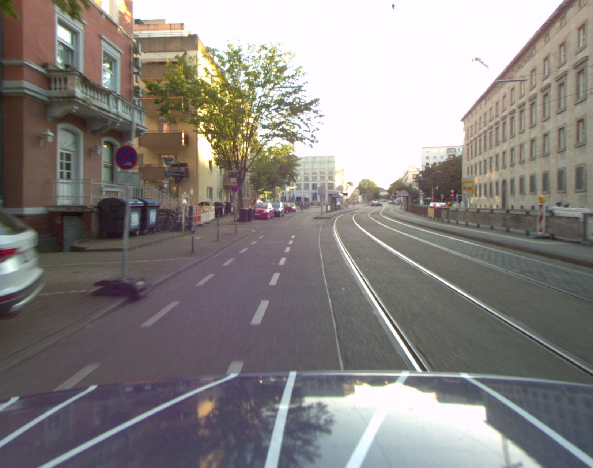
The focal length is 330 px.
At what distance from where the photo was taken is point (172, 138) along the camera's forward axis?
85.9ft

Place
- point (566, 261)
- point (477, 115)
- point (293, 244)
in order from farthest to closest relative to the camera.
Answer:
1. point (477, 115)
2. point (293, 244)
3. point (566, 261)

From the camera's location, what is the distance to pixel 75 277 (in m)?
6.96

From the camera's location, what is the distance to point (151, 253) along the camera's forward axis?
10224mm

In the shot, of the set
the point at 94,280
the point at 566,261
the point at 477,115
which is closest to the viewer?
the point at 94,280

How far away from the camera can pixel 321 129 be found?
25.8 m

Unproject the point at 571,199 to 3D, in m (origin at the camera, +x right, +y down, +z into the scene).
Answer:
(25.69, -3.34, 31.16)

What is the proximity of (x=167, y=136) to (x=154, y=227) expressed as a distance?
1573cm

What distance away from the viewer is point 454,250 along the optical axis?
1076 cm

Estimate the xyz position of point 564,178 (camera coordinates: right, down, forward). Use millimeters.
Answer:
(26069, -5484, 32298)

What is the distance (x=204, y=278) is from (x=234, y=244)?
521 centimetres

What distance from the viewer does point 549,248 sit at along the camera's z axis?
402 inches

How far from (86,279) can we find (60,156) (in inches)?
294

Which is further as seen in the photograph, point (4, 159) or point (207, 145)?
point (207, 145)

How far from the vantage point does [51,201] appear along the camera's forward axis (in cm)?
1115

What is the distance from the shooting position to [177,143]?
2622 centimetres

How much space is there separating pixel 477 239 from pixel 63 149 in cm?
1567

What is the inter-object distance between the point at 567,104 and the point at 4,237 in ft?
137

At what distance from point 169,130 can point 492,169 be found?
2004 inches

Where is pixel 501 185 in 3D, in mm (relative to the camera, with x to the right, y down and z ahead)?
(31262, -7644, 50738)

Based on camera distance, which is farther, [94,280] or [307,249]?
[307,249]

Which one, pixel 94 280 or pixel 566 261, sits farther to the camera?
pixel 566 261

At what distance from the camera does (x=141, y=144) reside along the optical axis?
86.4 ft
